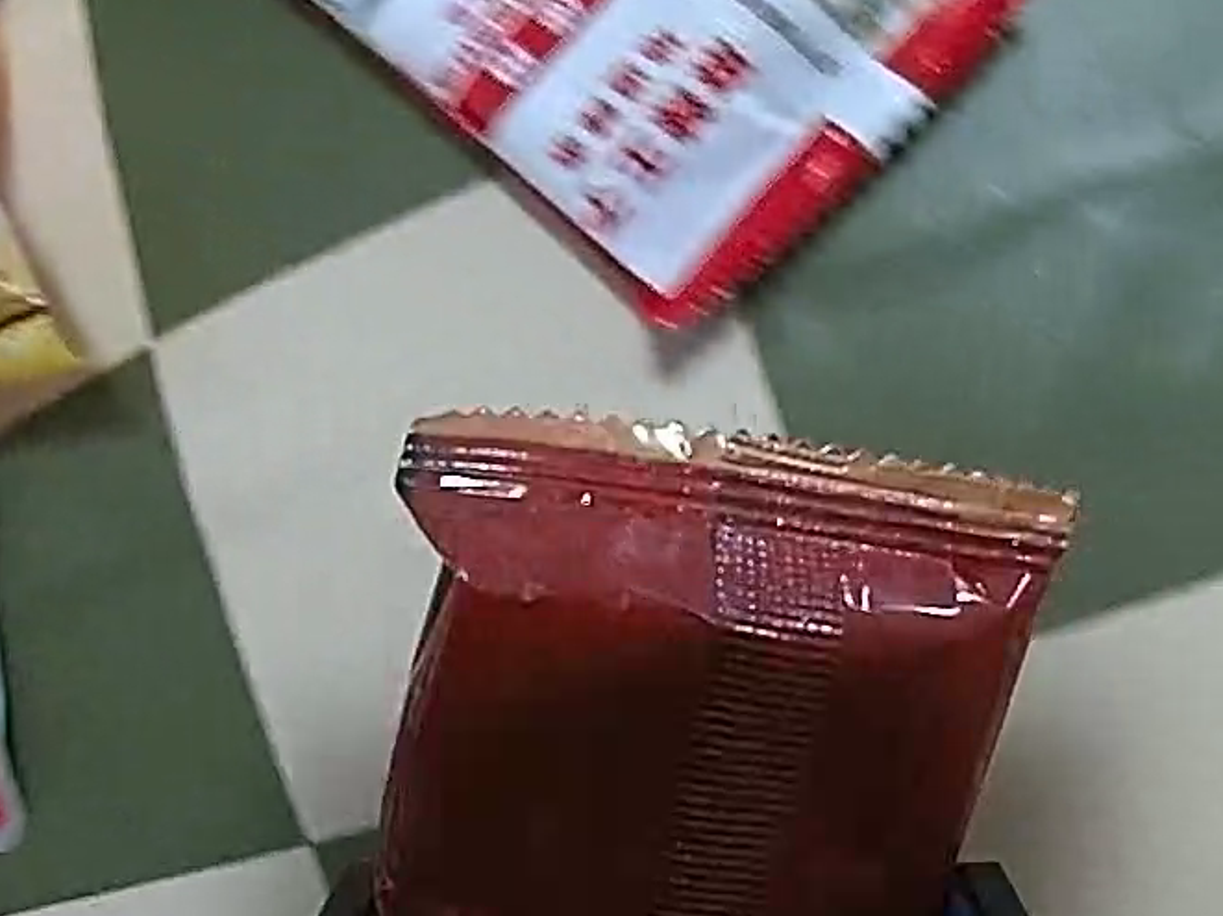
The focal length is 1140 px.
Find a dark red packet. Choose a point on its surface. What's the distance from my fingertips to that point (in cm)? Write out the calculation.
Where the fingertips would meet: pixel (681, 907), depth: about 12.9 cm
Dark red packet: pixel (707, 802), depth: about 9.8 cm
Forward = object depth - fingertip depth = 9.8 - 12.9 = -3.1 cm
Right of the fingertips: about 0.2 cm
Down from the fingertips: about -1.8 cm
Straight-line distance = sqrt(forward^2 + right^2 + down^2) = sqrt((-3.1)^2 + 0.2^2 + (-1.8)^2) = 3.6 cm
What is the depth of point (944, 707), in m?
0.098
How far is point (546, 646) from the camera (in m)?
0.096
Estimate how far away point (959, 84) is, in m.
0.132
